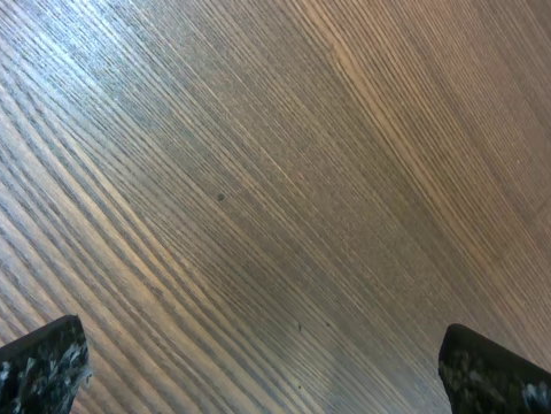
closer one (the spot at (334, 87), the spot at (75, 297)):
the spot at (75, 297)
the spot at (243, 86) or the spot at (426, 178) nearer camera:
the spot at (243, 86)
range to the spot at (351, 337):
201 mm
the spot at (334, 87) to the spot at (351, 337) dist:
132 mm
the spot at (46, 129) depth from viewpoint:
152 mm
the spot at (106, 166) camera depth:
160 mm
the spot at (75, 297) distance from the spot at (106, 166):
58 mm
